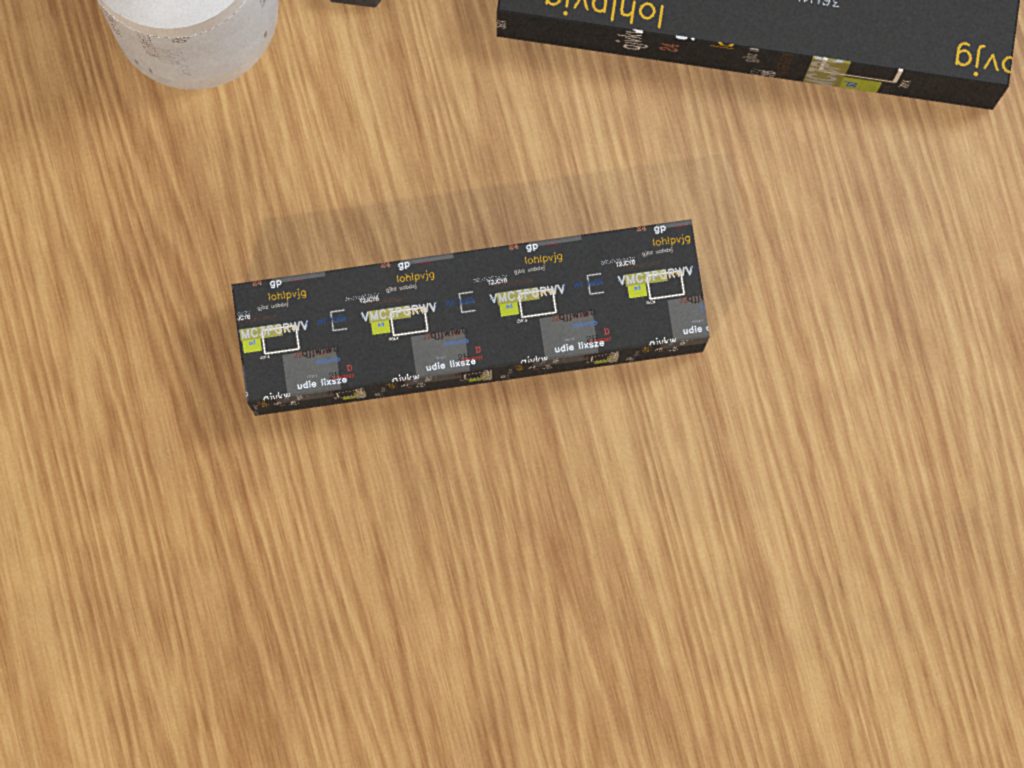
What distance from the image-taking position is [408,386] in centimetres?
123.1

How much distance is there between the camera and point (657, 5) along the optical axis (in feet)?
4.044

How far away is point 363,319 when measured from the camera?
121.5 centimetres

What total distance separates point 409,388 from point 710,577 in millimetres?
141

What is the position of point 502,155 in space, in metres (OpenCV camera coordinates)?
(-0.004, -0.093, 1.267)

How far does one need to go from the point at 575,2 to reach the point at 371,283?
0.452 ft

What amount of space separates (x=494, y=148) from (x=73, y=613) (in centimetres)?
25.2

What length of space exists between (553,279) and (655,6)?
0.382ft

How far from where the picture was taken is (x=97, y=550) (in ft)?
4.083

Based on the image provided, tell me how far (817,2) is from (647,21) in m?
0.068

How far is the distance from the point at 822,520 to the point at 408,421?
17.0 cm

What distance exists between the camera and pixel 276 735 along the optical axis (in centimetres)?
123.5

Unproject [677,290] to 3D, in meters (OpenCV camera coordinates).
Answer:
(0.064, -0.036, 1.217)

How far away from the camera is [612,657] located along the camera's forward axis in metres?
1.240

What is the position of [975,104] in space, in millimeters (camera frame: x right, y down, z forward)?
(187, -113, 1265)

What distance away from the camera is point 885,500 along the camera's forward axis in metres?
1.249

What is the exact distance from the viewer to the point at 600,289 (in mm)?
1217

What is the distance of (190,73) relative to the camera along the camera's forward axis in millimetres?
1242
